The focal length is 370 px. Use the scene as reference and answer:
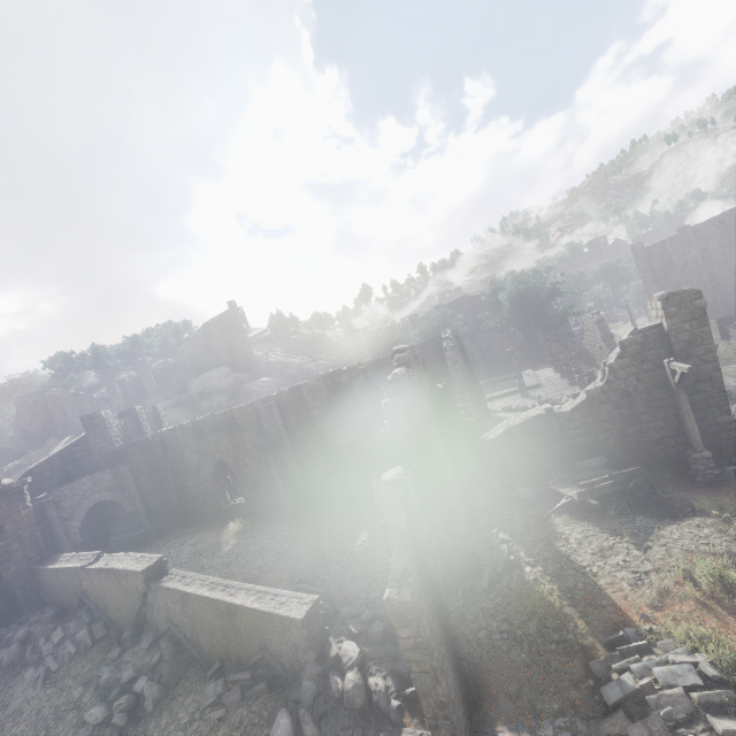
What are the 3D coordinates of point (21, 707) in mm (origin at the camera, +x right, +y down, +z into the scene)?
(-11542, 11312, 12250)

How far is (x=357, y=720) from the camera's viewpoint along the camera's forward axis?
886 centimetres

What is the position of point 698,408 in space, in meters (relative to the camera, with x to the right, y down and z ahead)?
(13.16, 1.63, 14.65)

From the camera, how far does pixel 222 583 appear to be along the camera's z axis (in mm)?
12188

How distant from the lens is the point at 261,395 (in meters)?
50.8

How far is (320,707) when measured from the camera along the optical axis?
369 inches

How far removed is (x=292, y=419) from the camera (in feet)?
68.9

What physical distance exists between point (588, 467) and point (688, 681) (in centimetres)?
877

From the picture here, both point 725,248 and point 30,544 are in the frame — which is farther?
point 725,248

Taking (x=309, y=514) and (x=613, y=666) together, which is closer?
(x=613, y=666)

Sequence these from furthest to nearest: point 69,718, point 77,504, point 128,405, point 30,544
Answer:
point 128,405 → point 77,504 → point 30,544 → point 69,718

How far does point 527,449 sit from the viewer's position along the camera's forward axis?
674 inches

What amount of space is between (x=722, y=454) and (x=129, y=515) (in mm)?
30468

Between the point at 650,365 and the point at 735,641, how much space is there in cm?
1015

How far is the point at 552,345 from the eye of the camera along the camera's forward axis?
31000 millimetres

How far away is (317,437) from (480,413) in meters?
11.4

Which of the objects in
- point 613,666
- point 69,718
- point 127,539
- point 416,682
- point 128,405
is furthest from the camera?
point 128,405

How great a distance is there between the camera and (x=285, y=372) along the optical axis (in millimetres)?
56094

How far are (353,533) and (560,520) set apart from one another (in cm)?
864

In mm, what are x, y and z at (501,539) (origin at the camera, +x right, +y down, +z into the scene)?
(4633, 5946, 12727)

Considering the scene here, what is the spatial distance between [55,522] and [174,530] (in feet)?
21.0

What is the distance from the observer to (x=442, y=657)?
7.94m
